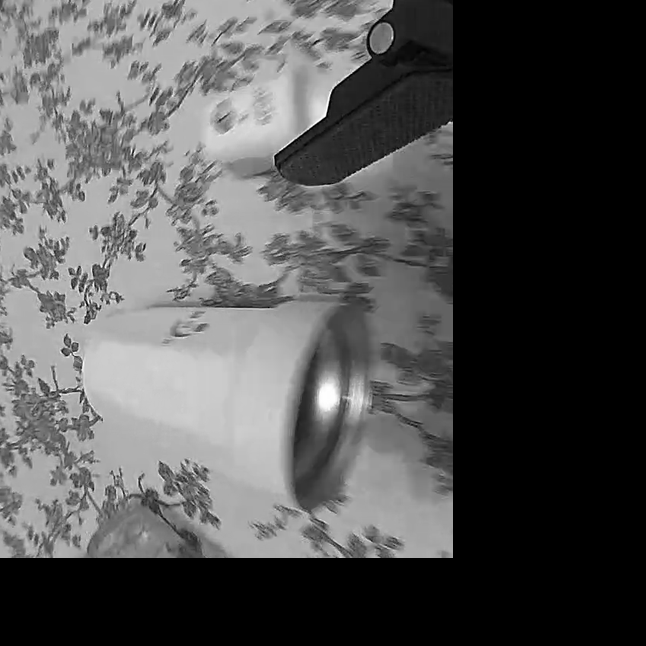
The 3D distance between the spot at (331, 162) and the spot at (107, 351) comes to six inches.
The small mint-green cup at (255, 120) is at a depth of nine inches.
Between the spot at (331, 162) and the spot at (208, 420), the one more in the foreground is the spot at (331, 162).
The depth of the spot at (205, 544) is ten inches.
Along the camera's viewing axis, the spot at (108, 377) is nine inches out.
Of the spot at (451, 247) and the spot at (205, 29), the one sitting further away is the spot at (205, 29).
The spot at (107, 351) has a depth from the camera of nine inches.
